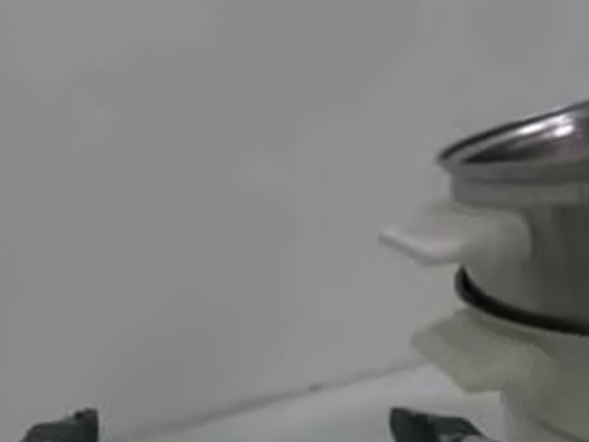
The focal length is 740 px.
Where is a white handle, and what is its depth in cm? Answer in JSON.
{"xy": [457, 234], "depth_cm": 32.7}
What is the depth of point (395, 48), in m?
0.656
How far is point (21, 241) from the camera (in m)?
0.673
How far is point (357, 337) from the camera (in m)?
0.699
